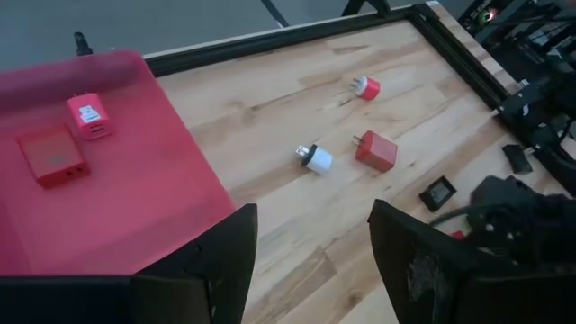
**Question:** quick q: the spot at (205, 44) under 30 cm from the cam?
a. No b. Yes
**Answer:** a

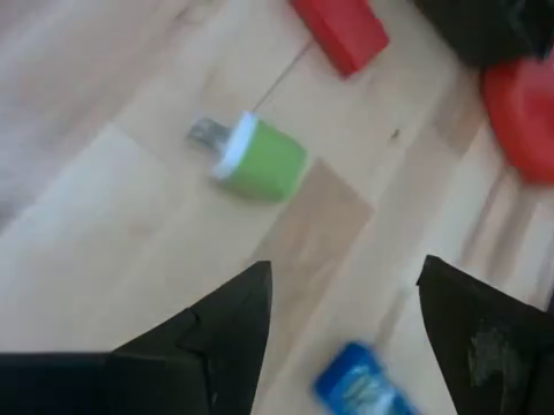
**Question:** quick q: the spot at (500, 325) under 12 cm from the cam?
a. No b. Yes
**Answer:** b

